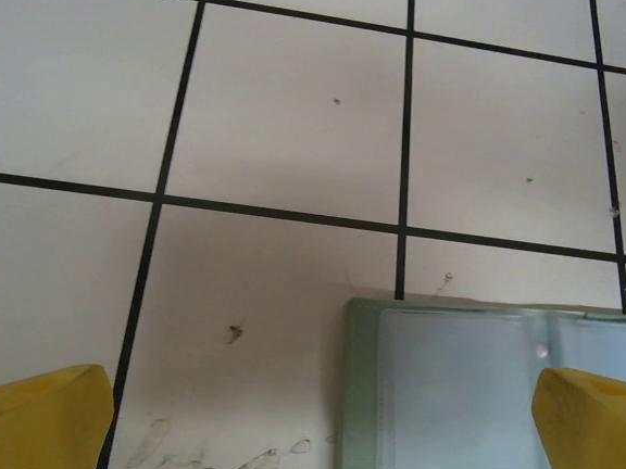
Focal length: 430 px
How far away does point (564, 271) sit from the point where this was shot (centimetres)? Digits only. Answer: 18.2
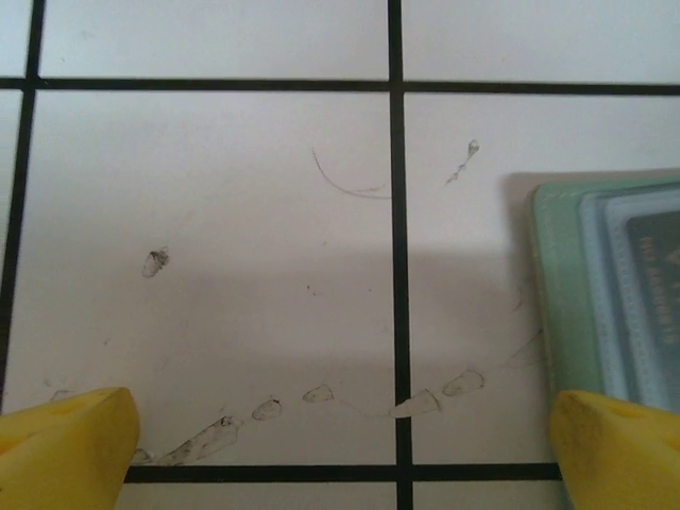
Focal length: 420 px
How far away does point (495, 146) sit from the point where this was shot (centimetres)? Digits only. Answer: 11.3
